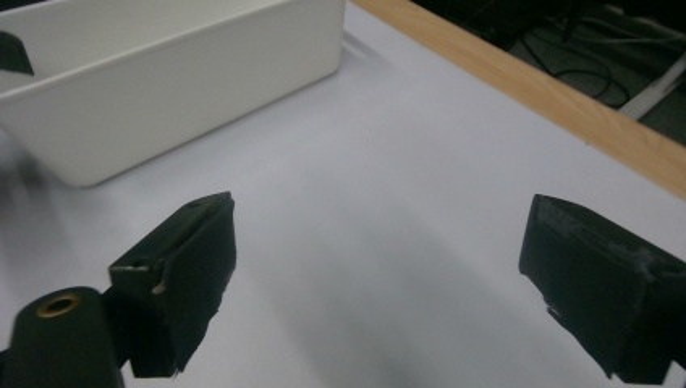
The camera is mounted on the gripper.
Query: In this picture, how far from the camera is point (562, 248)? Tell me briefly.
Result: The depth at point (562, 248) is 3.0 in.
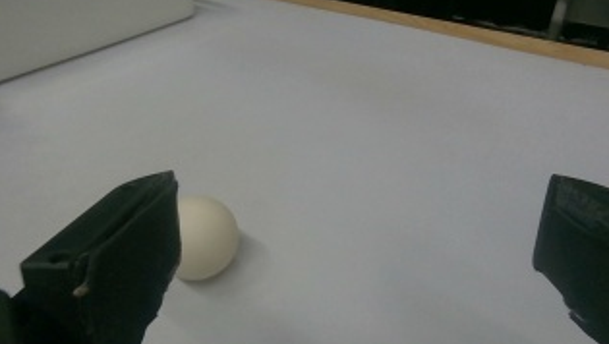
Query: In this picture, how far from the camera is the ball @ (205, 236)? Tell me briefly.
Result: The depth at the ball @ (205, 236) is 7.3 in.
